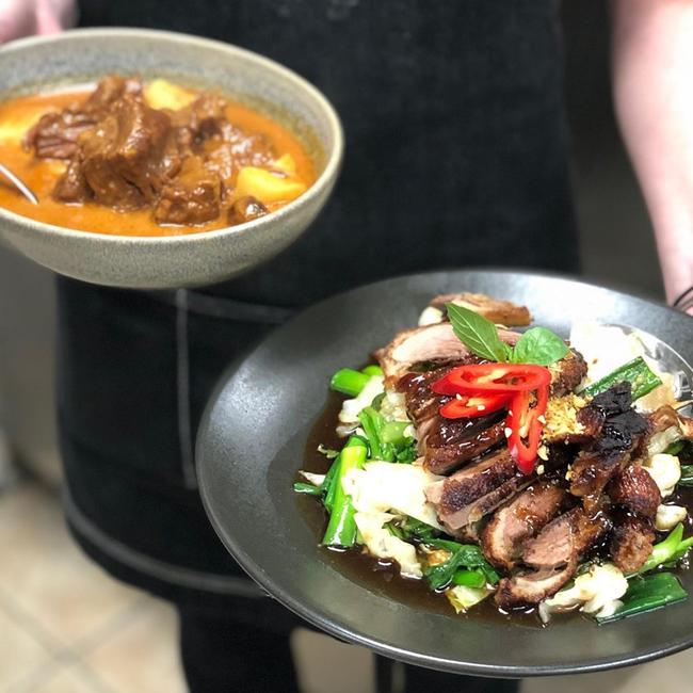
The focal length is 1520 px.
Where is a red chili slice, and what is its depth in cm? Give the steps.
Location: (492, 379)
Endpoints: (431, 386), (550, 374)
Size in the image = √((550 − 431)² + (386 − 374)²) = 120 px
Physical size ≈ 5.7 cm
Depth = focal length × physical size / size in the image = 1520 × 5.7 / 120 = 72.2 cm
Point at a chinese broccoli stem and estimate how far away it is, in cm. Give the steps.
Location: (341, 499)
Endpoints: (336, 546), (353, 436)
Size in the image = √((353 − 336)² + (546 − 436)²) = 111 px
Physical size ≈ 5.3 cm
Depth = focal length × physical size / size in the image = 1520 × 5.3 / 111 = 72.6 cm
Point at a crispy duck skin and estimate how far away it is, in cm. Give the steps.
Location: (608, 444)
Endpoints: (585, 506), (629, 383)
Size in the image = √((629 − 585)² + (506 − 383)²) = 131 px
Physical size ≈ 6.2 cm
Depth = focal length × physical size / size in the image = 1520 × 6.2 / 131 = 71.9 cm
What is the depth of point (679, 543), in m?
0.714
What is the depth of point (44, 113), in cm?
85.2
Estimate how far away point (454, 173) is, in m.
1.001
